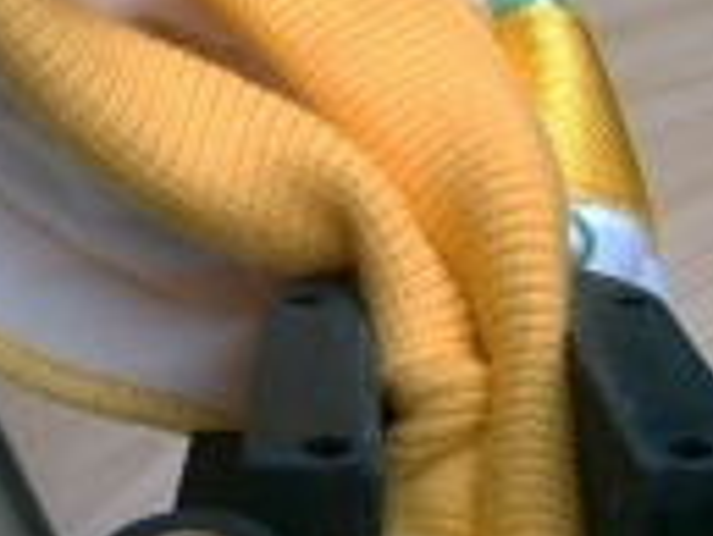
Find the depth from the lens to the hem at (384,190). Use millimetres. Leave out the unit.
106
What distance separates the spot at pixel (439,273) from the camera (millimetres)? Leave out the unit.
105
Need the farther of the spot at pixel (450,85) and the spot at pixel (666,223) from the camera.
spot at pixel (666,223)
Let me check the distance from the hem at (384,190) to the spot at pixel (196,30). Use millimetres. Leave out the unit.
27
